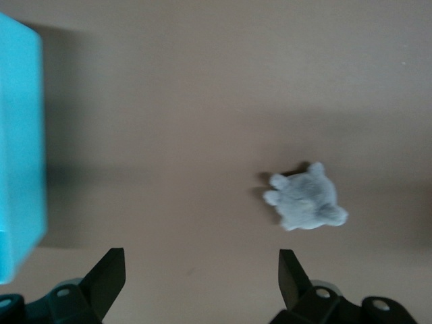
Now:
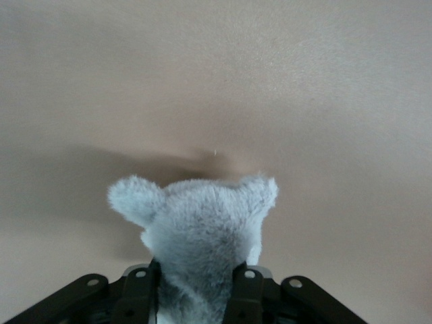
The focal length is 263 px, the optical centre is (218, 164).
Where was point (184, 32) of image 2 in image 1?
[272, 123]
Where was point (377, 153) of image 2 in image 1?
[368, 146]
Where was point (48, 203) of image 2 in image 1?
[229, 203]
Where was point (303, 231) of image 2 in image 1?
[343, 193]
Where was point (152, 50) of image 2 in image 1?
[261, 133]
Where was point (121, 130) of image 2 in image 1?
[254, 166]
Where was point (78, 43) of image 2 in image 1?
[236, 138]
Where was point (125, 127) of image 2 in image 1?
[255, 164]
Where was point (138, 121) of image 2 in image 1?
[260, 161]
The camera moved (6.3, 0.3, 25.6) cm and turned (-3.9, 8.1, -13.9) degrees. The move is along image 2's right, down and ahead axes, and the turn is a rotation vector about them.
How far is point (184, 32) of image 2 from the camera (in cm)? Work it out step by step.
In image 1: (272, 123)
Lens distortion: small
Corrected for the turn = (272, 123) rotated by (3.9, -8.1, 13.9) degrees = (245, 115)
Disparity in y = 115 − 32 = 83 px
Pixels from centre = 115 − 164 = -49 px
Depth = (focal length × move down − pixels from centre × move ahead) ÷ disparity = (263 × 0.3 − (-49) × 25.6) ÷ 83 = (78.9 − (-1254.4)) ÷ 83 = 1333.3 ÷ 83 = 16.1 cm
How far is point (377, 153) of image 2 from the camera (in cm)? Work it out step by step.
In image 1: (368, 146)
Lens distortion: small
Corrected for the turn = (368, 146) rotated by (3.9, -8.1, 13.9) degrees = (325, 160)
Disparity in x = 325 − 377 = -52 px
Pixels from centre = 325 − 218 = 107 px
Depth = (focal length × move right − pixels from centre × move ahead) ÷ disparity = (263 × 6.3 − 107 × 25.6) ÷ (-52) = (1656.9 − 2739.2) ÷ (-52) = -1082.3 ÷ (-52) = 20.8 cm
